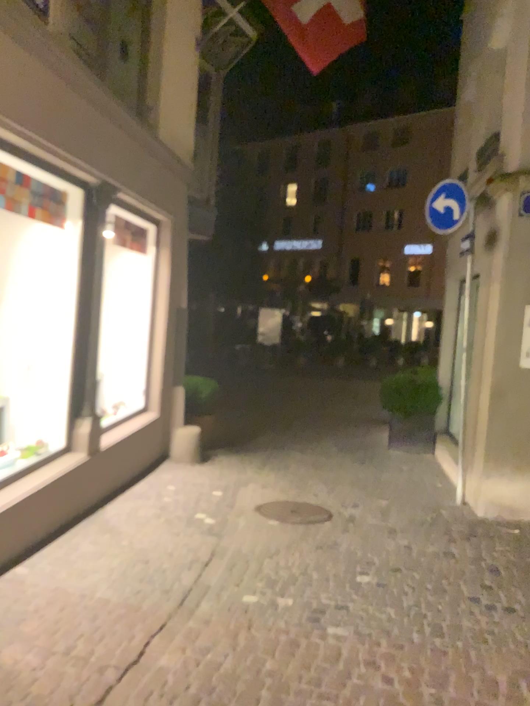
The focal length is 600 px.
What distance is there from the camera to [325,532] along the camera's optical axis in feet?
16.0

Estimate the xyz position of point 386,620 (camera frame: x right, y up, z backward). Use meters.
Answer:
(0.71, -1.59, -3.44)

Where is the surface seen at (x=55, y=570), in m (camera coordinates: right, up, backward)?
(-1.33, -1.44, -3.81)

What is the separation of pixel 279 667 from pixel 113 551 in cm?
177

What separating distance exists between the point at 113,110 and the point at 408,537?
4268mm

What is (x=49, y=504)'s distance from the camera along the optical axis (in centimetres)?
439

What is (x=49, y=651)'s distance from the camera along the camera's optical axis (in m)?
2.89

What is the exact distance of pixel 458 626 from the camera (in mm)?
3434

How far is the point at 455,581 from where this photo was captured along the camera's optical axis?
402cm

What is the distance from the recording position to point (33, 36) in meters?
3.46

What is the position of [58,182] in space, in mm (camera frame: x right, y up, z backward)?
(-1486, 1179, -4312)

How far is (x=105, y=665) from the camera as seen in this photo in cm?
284

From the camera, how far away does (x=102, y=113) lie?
4.72m

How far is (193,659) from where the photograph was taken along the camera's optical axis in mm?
2941
